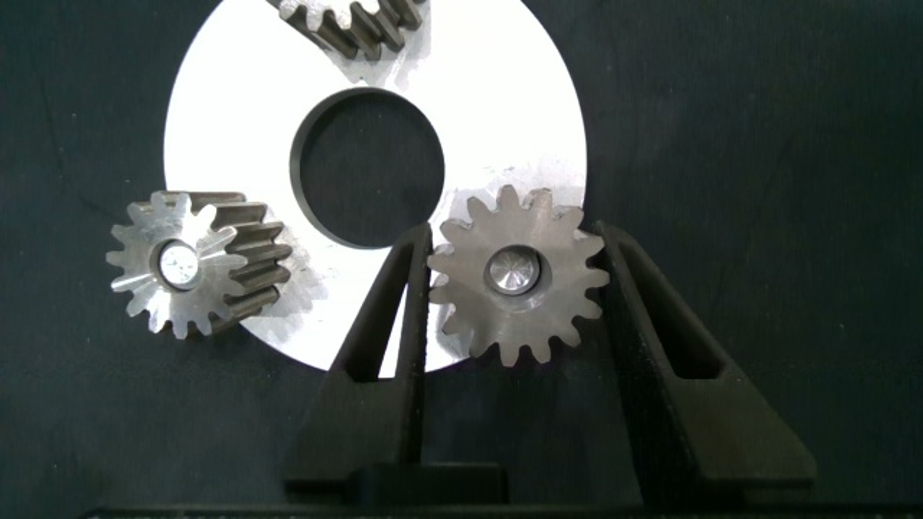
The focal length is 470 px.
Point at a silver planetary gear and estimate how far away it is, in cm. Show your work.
Position in the image: (517, 271)
Edge pixels: (448, 278), (605, 272)
Size in the image = sqrt((605 - 448)^2 + (278 - 272)^2) = 157 px
Actual size: about 3.5 cm
Distance = focal length * actual size / size in the image = 470 * 3.5 / 157 = 10.5 cm
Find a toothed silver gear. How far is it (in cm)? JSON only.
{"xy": [348, 26], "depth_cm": 12.1}
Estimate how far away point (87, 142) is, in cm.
16.6
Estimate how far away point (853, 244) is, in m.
0.145
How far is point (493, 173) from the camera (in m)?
0.147
